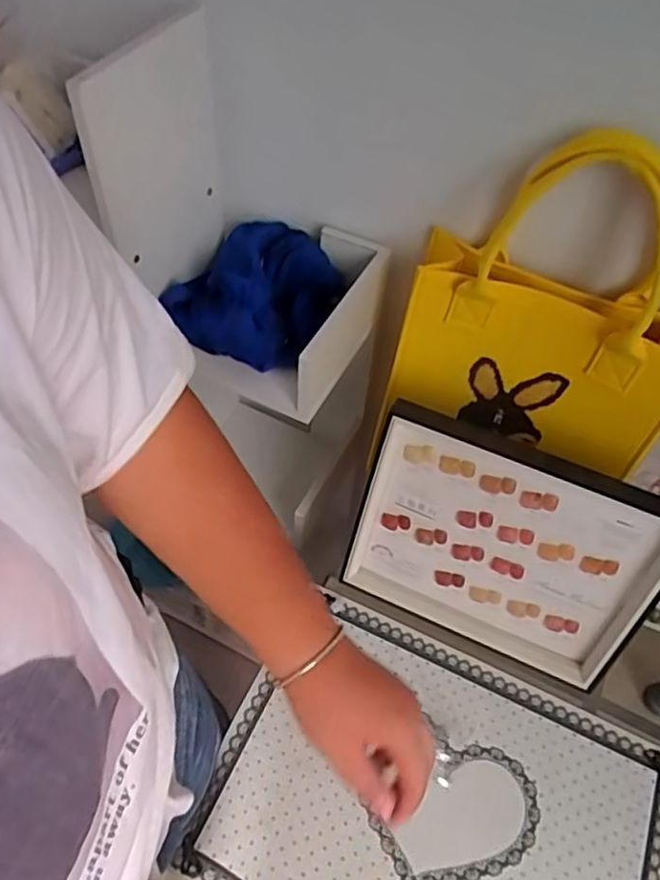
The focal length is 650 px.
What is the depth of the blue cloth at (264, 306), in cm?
68.0
